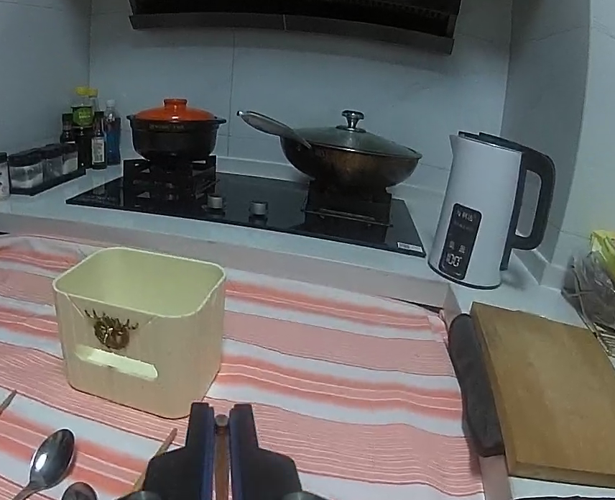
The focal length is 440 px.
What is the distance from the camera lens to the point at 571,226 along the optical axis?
0.761m

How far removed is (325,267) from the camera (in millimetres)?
742

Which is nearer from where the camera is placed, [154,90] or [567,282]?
[567,282]

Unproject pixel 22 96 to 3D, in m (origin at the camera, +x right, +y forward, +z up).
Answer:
(-0.724, 0.943, 0.433)

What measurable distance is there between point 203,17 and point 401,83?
580 mm

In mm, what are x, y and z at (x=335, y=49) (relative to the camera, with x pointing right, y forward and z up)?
(102, 1174, 571)

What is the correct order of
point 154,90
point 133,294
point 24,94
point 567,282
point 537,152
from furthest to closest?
point 154,90
point 24,94
point 567,282
point 537,152
point 133,294

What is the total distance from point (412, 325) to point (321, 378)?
214 mm

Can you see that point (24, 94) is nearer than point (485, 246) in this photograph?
No

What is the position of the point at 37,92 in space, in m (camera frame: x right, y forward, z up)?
(-0.718, 1.005, 0.464)

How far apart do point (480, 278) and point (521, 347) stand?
220 millimetres

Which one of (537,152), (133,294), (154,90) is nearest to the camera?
(133,294)

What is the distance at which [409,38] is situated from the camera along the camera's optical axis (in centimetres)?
107.7

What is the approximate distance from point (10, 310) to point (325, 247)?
537 millimetres

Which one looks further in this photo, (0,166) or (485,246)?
(0,166)

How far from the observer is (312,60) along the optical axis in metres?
1.192

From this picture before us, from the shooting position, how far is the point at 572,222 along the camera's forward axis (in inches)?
29.90

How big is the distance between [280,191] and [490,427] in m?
0.836

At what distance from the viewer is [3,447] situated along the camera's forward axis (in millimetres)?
322

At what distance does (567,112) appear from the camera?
0.763 meters

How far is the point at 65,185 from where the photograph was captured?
1018 mm

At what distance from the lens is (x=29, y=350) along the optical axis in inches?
18.43

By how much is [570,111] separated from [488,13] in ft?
1.714
